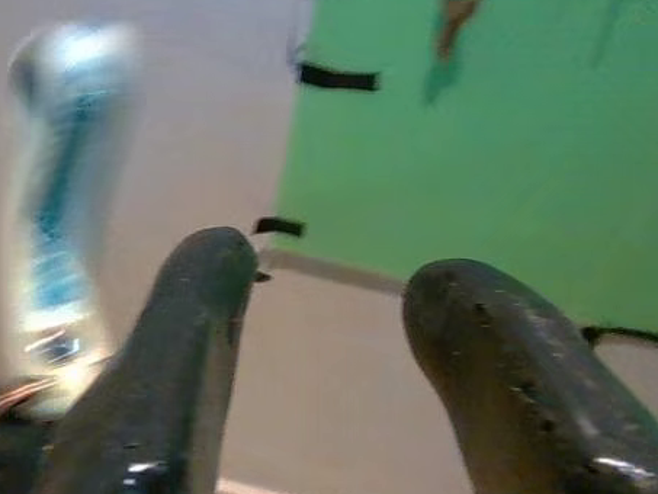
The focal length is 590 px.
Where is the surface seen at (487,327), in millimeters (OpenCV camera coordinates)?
(20, 10, 75)

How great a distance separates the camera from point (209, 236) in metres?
0.097

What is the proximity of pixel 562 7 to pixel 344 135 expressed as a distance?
0.175 metres

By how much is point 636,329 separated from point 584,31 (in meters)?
0.290

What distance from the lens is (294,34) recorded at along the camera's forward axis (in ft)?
1.375

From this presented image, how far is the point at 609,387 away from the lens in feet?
0.217

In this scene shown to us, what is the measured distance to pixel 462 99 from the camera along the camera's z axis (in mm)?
435

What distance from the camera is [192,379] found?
0.199 ft

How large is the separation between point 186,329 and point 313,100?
0.403 meters

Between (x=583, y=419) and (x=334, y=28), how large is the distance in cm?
39.3

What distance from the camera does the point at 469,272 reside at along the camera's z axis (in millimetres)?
89

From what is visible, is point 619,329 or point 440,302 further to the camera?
point 619,329

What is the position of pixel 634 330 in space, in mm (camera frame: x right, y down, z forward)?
(277, 76, 554)

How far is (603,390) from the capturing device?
0.214 feet

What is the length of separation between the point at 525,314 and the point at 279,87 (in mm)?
398

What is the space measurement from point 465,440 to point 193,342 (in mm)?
40

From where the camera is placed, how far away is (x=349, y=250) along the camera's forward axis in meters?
0.536

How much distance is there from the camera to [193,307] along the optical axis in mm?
70

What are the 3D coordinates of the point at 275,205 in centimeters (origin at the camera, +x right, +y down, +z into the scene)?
(-4.9, -3.7, 51.5)
